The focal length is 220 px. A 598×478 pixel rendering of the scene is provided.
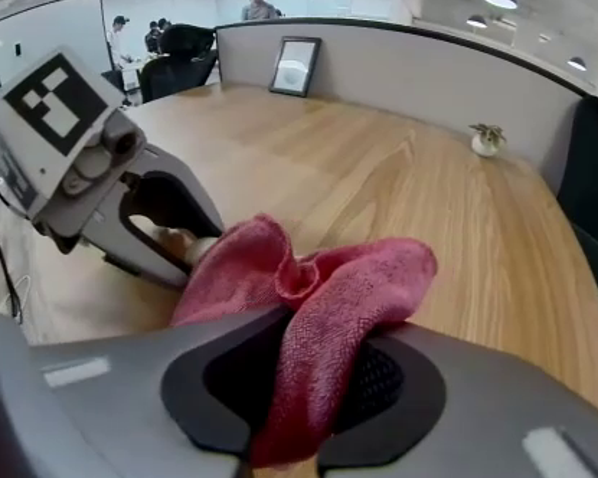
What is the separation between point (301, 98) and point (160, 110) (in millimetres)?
454

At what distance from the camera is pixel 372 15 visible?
9.872 ft

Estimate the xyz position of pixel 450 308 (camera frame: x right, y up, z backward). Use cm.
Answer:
(13.8, -6.9, -17.5)

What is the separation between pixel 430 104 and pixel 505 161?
0.27m

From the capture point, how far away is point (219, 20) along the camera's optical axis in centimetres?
366.1

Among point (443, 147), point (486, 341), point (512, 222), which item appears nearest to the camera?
point (486, 341)

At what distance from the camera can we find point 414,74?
455mm

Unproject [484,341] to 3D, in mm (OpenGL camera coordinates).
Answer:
(160, -98, -150)

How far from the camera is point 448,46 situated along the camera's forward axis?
357mm

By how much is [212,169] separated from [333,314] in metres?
0.31

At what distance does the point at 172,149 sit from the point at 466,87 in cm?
74.2

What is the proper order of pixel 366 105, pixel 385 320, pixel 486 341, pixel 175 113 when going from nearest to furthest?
pixel 385 320 → pixel 486 341 → pixel 175 113 → pixel 366 105

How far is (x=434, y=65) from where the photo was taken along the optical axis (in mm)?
410

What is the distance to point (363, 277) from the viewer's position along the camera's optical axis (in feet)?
0.31

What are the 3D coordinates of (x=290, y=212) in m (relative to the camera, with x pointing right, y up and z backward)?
(-0.011, 0.032, -0.260)

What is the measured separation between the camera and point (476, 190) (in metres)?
0.30

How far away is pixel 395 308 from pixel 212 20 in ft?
22.52

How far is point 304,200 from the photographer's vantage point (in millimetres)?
275

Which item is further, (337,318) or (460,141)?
(460,141)

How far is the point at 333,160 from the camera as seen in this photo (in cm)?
34.5

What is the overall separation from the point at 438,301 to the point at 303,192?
0.20 meters

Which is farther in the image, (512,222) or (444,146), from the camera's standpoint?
(444,146)

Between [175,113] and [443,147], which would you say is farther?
[175,113]
